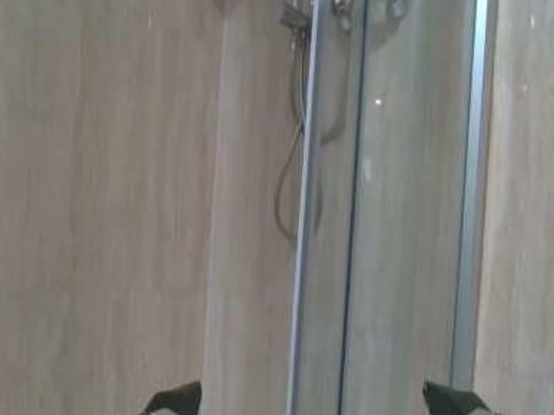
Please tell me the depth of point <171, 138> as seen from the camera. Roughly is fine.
about 1.4 meters
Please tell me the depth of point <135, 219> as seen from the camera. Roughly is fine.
about 1.3 meters
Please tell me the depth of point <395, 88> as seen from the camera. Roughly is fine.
about 1.0 meters
